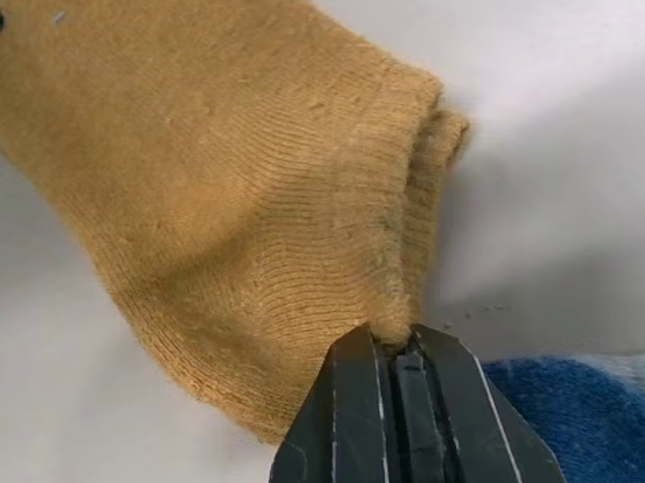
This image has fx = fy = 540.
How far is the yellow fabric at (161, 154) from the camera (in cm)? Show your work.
True size ≈ 7.9 cm
Endpoints: (68, 226), (334, 24)
Size in the image = √((334 − 68)² + (226 − 24)²) = 334 px
Depth = focal length × true size ÷ size in the image = 540 × 7.9 ÷ 334 = 12.8 cm
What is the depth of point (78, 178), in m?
0.13
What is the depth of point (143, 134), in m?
0.13
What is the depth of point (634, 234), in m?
0.12
